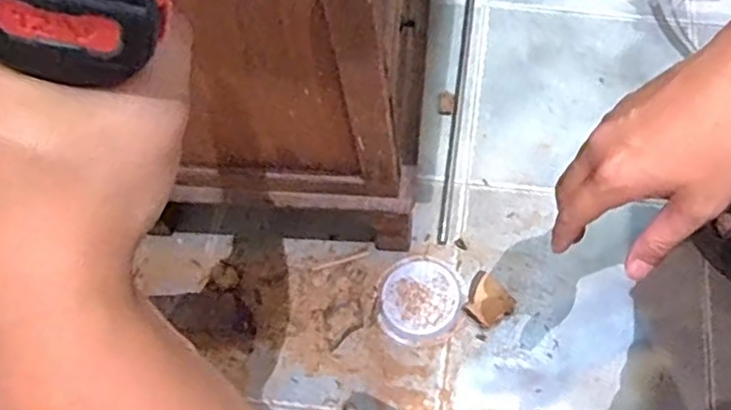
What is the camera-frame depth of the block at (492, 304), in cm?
75.1
